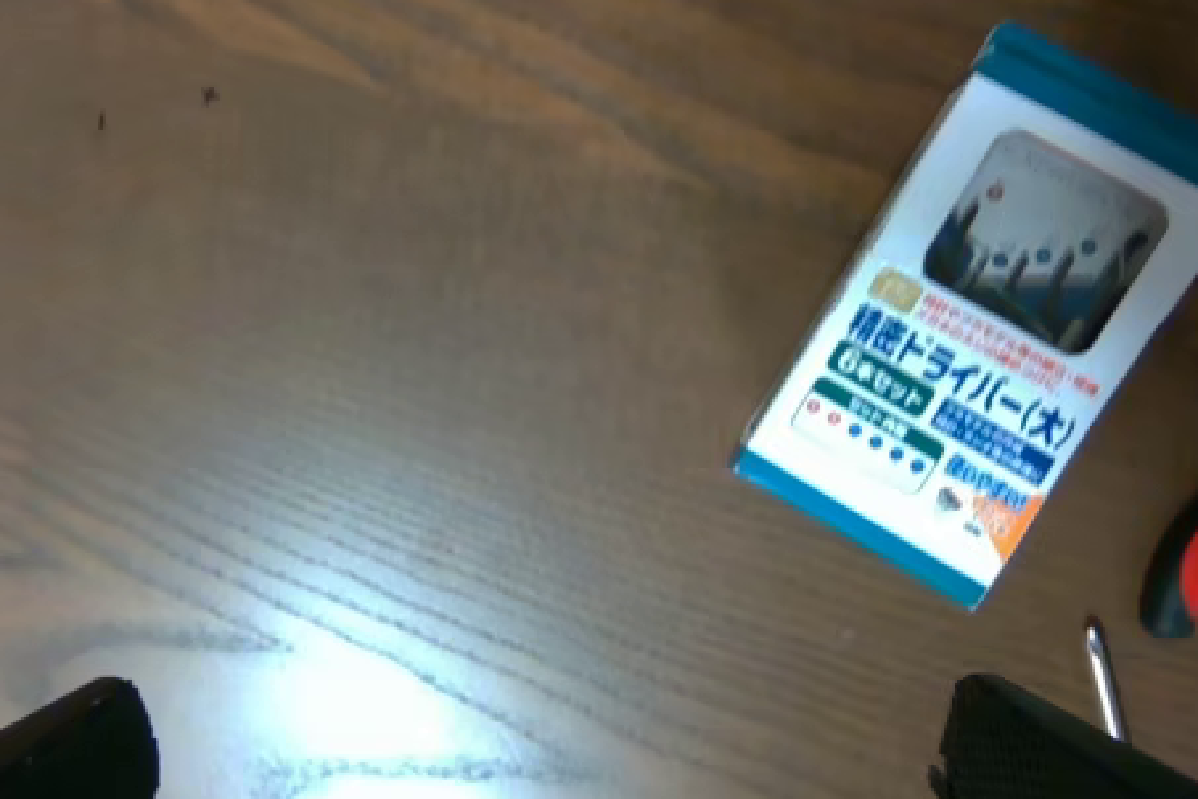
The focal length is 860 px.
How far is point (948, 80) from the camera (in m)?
0.24
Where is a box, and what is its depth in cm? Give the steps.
Position in the image: (1064, 202)
Edge pixels: (859, 541), (1134, 92)
Span in the image = sqrt((1134 - 859)**2 + (541 - 92)**2) = 527 px
Physical span ~ 14.4 cm
Distance = focal length * physical span / span in the image = 860 * 14.4 / 527 = 23.5 cm
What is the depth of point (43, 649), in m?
0.29
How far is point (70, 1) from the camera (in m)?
0.28
